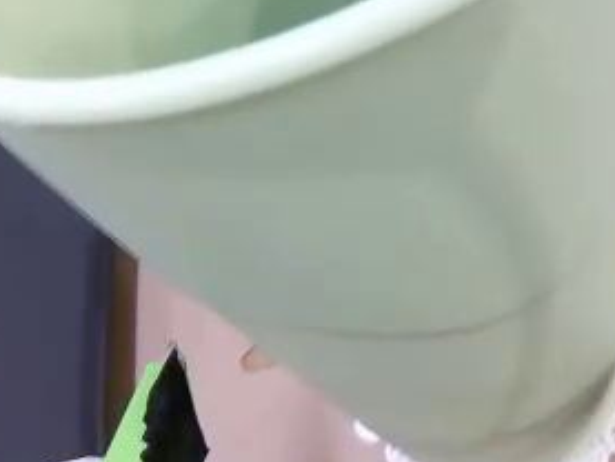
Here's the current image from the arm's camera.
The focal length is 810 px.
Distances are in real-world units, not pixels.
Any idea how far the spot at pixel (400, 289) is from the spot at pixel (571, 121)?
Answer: roughly 1.0 in
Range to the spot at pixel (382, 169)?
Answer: roughly 2.7 in
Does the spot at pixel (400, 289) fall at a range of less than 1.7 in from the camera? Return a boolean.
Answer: false
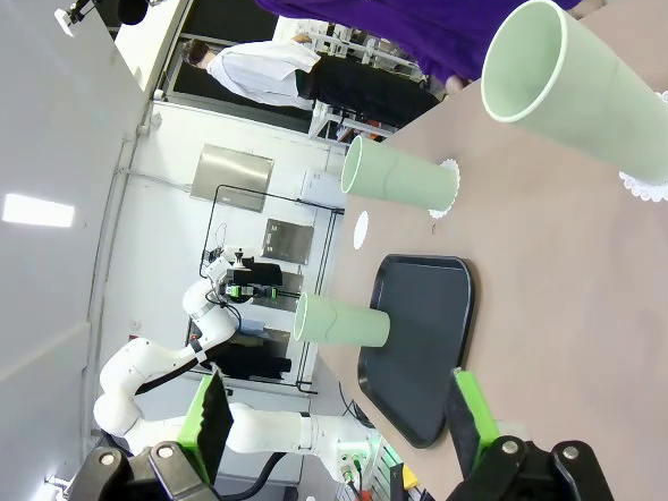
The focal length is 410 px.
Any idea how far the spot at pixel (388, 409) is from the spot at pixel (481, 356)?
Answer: roughly 9.7 in
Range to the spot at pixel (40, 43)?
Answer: roughly 79.2 in
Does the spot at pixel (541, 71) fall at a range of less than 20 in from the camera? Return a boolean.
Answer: true
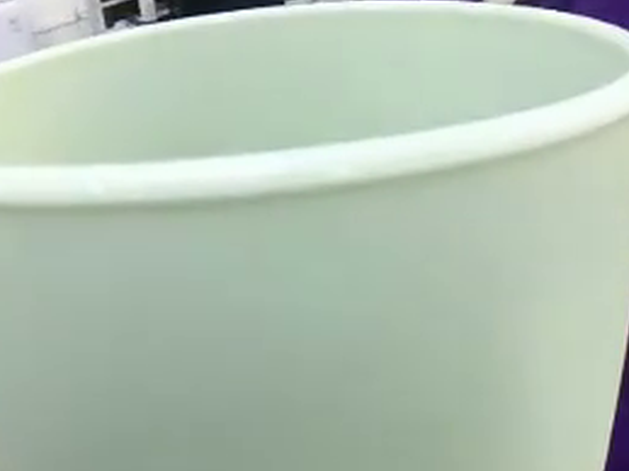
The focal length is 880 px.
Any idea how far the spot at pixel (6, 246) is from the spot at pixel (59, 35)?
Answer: roughly 171.0 in
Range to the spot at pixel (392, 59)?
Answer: roughly 4.8 in
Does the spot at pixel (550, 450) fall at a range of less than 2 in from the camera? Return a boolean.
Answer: false
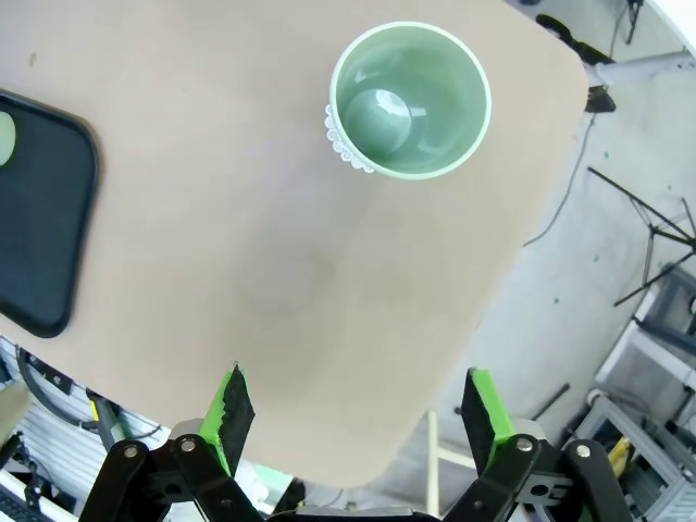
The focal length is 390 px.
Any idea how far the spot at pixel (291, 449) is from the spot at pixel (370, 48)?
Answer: roughly 16.8 in
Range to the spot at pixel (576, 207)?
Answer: roughly 50.5 in
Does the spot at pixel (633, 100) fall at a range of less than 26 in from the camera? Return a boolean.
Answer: false
